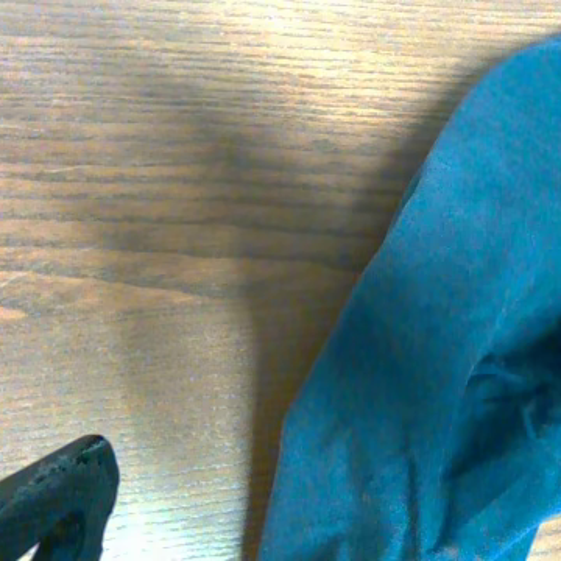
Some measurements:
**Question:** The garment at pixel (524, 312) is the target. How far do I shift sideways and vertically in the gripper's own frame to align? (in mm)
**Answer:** Right by 71 mm, down by 33 mm.

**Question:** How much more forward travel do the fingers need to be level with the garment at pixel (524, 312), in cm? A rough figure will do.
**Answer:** 11 cm.

